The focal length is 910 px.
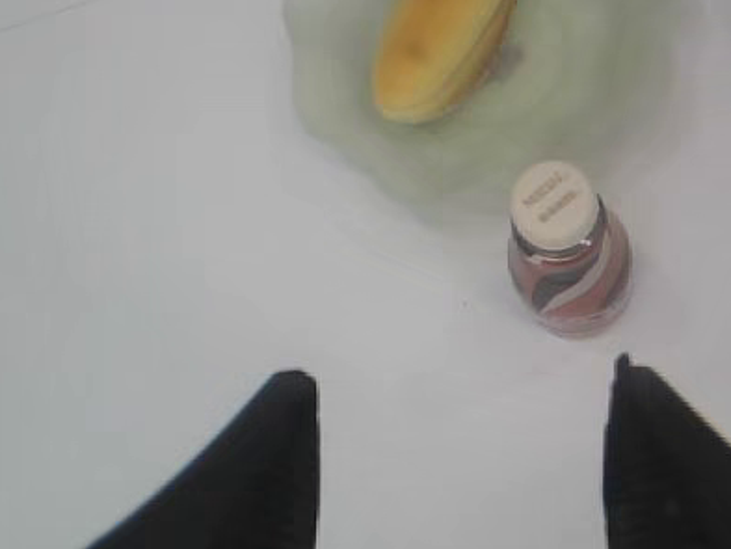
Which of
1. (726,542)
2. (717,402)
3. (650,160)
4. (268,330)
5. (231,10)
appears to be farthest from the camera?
(231,10)

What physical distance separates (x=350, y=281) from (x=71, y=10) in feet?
0.902

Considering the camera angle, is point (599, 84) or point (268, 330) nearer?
point (599, 84)

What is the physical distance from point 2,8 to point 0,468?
30.0 centimetres

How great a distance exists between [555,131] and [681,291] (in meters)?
0.110

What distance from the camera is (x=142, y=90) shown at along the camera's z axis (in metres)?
0.587

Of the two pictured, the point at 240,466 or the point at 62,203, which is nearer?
the point at 240,466

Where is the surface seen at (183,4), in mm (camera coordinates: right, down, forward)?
(-118, -175, 593)

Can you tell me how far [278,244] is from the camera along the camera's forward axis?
0.539 m

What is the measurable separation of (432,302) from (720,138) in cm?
18.1

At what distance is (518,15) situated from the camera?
525mm

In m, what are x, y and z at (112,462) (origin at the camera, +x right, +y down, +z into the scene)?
(-0.140, 0.103, 0.539)

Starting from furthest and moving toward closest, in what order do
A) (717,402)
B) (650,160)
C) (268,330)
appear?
(268,330) > (650,160) > (717,402)

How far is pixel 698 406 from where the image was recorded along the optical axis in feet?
1.498

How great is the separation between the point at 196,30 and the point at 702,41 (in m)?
0.312

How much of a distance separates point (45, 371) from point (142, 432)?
0.242 ft

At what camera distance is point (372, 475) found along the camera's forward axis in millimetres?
496

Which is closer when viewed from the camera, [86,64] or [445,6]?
[445,6]

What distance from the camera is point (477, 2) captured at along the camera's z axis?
470mm

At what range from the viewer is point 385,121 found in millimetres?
502

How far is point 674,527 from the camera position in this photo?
0.296 feet

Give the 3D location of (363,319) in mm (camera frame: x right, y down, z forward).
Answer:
(-1, 25, 515)

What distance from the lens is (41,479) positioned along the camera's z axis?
0.550 m
